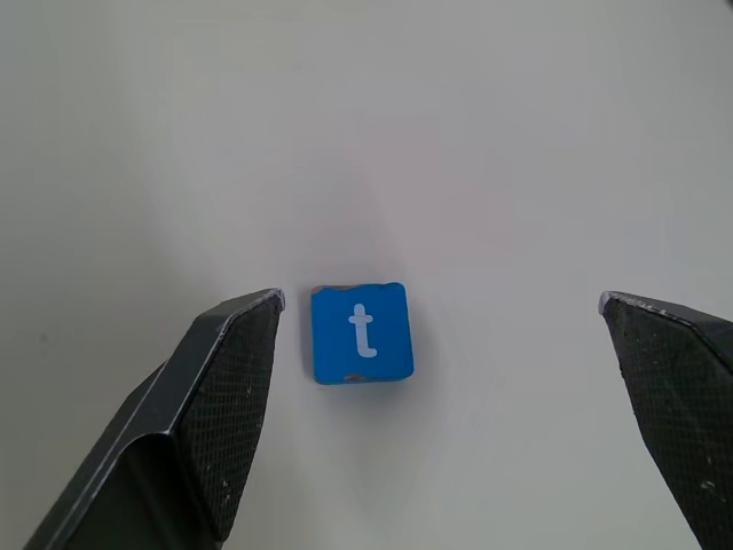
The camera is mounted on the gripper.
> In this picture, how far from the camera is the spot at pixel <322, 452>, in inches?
5.1 in
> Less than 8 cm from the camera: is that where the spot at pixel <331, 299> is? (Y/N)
N
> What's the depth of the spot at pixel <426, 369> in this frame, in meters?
0.148 m
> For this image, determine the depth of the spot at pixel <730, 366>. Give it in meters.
0.064 m
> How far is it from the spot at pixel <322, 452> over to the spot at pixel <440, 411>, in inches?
1.6 in
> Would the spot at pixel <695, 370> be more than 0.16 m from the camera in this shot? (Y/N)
N
